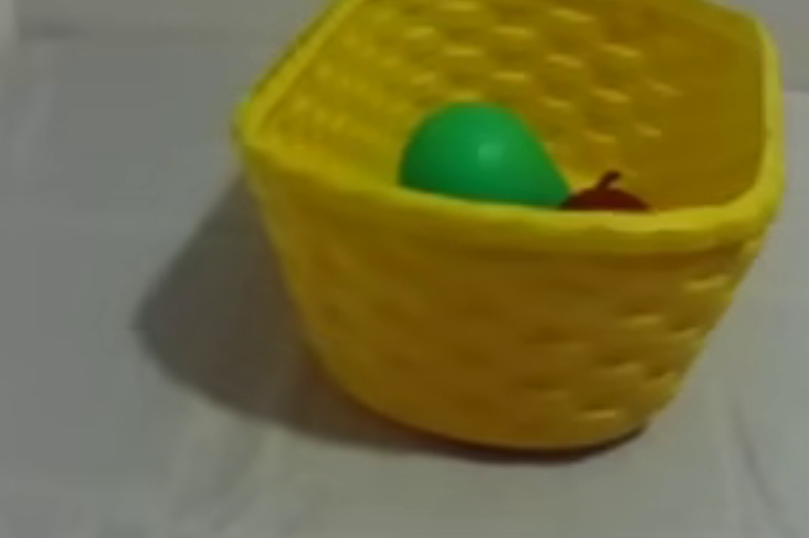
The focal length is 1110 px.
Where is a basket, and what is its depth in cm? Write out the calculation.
Pixel: (511, 311)
Edge pixels: (254, 203), (781, 203)
Span in pixels = 781 − 254 = 527 px
Physical span ≈ 17.0 cm
Distance from the camera = focal length × physical span ÷ span in pixels = 1110 × 17.0 ÷ 527 = 35.8 cm
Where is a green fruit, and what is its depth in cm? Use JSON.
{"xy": [477, 155], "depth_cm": 42.7}
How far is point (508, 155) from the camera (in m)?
0.43
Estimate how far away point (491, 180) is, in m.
0.42
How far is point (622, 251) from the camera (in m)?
0.32
